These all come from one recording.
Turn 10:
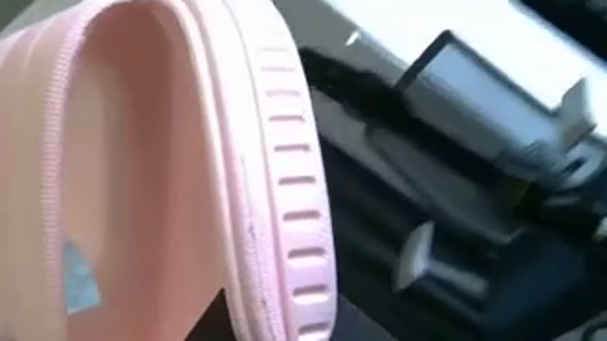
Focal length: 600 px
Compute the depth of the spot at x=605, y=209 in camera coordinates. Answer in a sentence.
The estimated depth of the spot at x=605, y=209 from the camera is 0.80 m.
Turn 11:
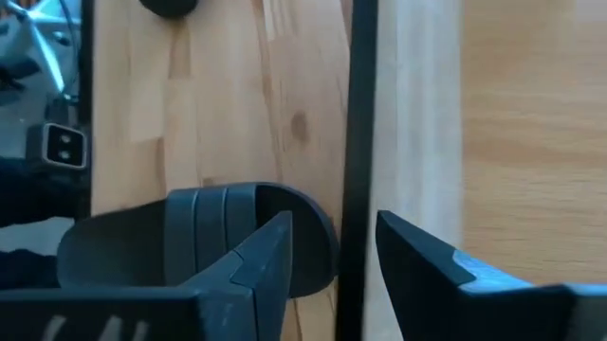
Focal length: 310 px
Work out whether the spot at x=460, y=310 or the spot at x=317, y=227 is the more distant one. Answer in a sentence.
Of the spot at x=460, y=310 and the spot at x=317, y=227, the more distant from the viewpoint is the spot at x=317, y=227.
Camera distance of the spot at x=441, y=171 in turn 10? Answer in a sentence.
Looking through the camera, the spot at x=441, y=171 in turn 10 is about 1.94 m away.
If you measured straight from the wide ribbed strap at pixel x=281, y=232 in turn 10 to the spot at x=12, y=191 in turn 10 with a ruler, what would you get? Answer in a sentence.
The estimated distance from the spot at x=12, y=191 in turn 10 to the wide ribbed strap at pixel x=281, y=232 in turn 10 is 0.07 m.
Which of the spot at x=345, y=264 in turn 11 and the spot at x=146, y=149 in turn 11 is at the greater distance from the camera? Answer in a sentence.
Measured from the camera, the farther of the spot at x=345, y=264 in turn 11 and the spot at x=146, y=149 in turn 11 is the spot at x=146, y=149 in turn 11.
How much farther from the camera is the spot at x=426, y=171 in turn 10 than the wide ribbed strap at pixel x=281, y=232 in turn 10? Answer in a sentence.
The depth of the spot at x=426, y=171 in turn 10 exceeds that of the wide ribbed strap at pixel x=281, y=232 in turn 10 by 1.83 m.
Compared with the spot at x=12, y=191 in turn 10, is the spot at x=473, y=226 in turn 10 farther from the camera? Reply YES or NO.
YES.
